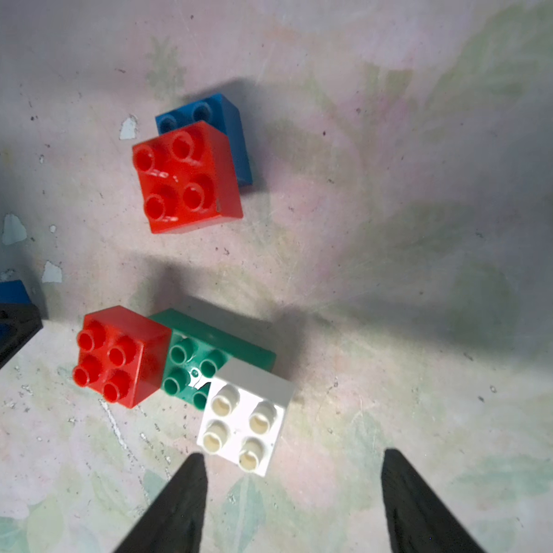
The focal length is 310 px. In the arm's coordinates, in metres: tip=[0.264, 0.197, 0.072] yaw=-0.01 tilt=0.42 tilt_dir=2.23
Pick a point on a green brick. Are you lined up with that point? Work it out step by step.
Green brick: pixel (205, 353)
Going straight down, the gripper lands at: (319, 375)
Error right in the image ≈ -0.051 m
Error up in the image ≈ 0.011 m
Image right, in the arm's axes = (cos(yaw), sin(yaw)) = (cos(-0.01), sin(-0.01)) = (1.000, -0.010)
Image up, in the arm's axes = (-sin(yaw), cos(yaw)) = (0.010, 1.000)
Move = error right × image right + error up × image up = -0.051 × (1.000, -0.010) + 0.011 × (0.010, 1.000) = (-0.051, 0.012) m
Target = tip + move = (0.264, 0.197) + (-0.051, 0.012) = (0.213, 0.209) m
Distance to move = √((-0.051)² + 0.012²) = 0.052 m
Lined up (within 0.02 m)? 0.052 ≥ 0.02, so no
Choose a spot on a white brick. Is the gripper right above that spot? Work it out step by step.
White brick: pixel (244, 420)
Going straight down, the gripper lands at: (319, 375)
Error right in the image ≈ -0.024 m
Error up in the image ≈ -0.005 m
Image right, in the arm's axes = (cos(yaw), sin(yaw)) = (cos(-0.01), sin(-0.01)) = (1.000, -0.010)
Image up, in the arm's axes = (-sin(yaw), cos(yaw)) = (0.010, 1.000)
Move = error right × image right + error up × image up = -0.024 × (1.000, -0.010) + (-0.005) × (0.010, 1.000) = (-0.024, -0.005) m
Target = tip + move = (0.264, 0.197) + (-0.024, -0.005) = (0.240, 0.192) m
Distance to move = √((-0.024)² + (-0.005)²) = 0.025 m
Lined up (within 0.02 m)? 0.025 ≥ 0.02, so no
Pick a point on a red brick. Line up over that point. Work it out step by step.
Red brick: pixel (122, 353)
Going straight down, the gripper lands at: (319, 375)
Error right in the image ≈ -0.079 m
Error up in the image ≈ 0.016 m
Image right, in the arm's axes = (cos(yaw), sin(yaw)) = (cos(-0.01), sin(-0.01)) = (1.000, -0.010)
Image up, in the arm's axes = (-sin(yaw), cos(yaw)) = (0.010, 1.000)
Move = error right × image right + error up × image up = -0.079 × (1.000, -0.010) + 0.016 × (0.010, 1.000) = (-0.079, 0.017) m
Target = tip + move = (0.264, 0.197) + (-0.079, 0.017) = (0.185, 0.214) m
Distance to move = √((-0.079)² + 0.017²) = 0.081 m
Already lined up (within 0.02 m)? 0.081 ≥ 0.02, so no
